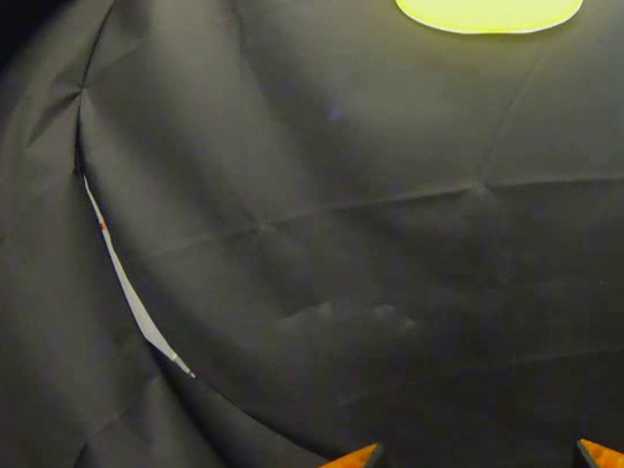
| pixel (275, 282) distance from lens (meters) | 0.594 |
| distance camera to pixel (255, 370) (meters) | 0.645 |
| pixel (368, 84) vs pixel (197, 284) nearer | pixel (368, 84) |
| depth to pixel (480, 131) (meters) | 0.475 |
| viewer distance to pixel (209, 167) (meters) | 0.540 |
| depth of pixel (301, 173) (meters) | 0.542 |
